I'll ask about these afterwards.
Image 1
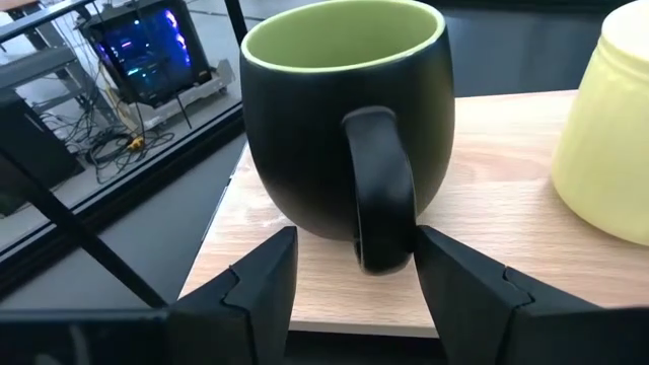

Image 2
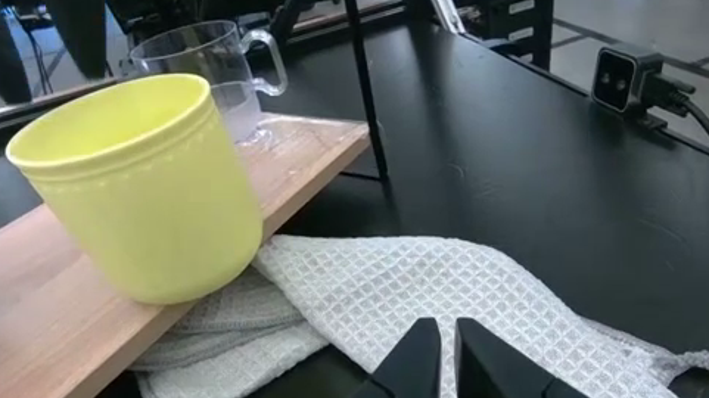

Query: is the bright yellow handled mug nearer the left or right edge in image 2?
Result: left
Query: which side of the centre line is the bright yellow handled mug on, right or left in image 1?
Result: right
